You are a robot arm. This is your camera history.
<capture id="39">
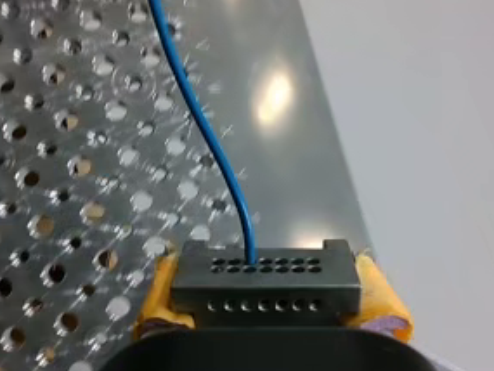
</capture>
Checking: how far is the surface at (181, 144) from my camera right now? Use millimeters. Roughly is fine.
~222 millimeters
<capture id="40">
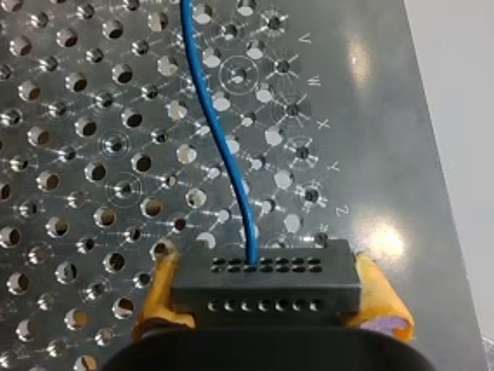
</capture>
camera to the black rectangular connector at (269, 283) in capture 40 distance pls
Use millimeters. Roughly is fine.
~109 millimeters
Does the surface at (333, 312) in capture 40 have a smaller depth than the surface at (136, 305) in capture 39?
yes
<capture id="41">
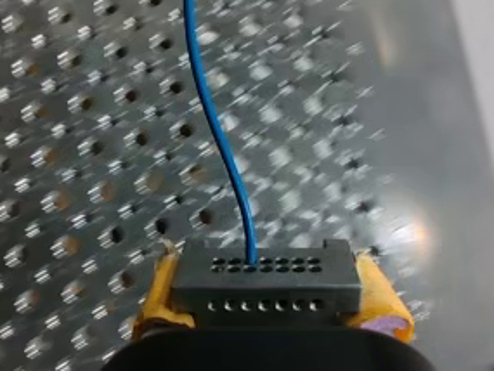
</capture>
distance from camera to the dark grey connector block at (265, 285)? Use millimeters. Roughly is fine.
~109 millimeters
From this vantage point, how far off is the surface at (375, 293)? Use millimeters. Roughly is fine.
~115 millimeters
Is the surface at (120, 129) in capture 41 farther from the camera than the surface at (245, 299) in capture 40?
yes
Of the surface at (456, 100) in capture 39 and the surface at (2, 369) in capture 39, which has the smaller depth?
the surface at (2, 369) in capture 39
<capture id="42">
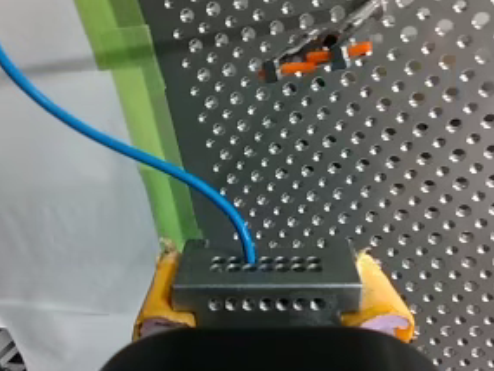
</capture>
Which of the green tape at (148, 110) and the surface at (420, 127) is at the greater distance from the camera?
the green tape at (148, 110)
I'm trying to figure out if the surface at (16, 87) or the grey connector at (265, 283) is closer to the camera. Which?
the grey connector at (265, 283)
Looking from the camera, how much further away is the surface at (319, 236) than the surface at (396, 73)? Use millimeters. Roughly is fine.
~67 millimeters
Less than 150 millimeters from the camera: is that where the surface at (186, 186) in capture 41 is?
no
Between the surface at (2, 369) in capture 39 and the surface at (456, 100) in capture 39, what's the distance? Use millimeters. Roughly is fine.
~231 millimeters
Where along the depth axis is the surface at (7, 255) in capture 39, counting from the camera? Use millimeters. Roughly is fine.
~204 millimeters
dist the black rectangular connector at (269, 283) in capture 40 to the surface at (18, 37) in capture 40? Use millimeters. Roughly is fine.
~181 millimeters
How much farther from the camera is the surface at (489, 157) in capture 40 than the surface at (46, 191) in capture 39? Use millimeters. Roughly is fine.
35 millimeters
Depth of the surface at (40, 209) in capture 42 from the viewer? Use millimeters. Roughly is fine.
~495 millimeters
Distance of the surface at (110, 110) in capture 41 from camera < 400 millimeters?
yes
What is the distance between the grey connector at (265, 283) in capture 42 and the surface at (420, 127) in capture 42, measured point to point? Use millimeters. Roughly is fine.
~262 millimeters
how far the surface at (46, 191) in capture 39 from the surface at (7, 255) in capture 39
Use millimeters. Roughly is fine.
~28 millimeters
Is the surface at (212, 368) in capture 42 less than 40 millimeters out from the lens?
no
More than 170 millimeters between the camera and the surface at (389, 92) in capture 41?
yes
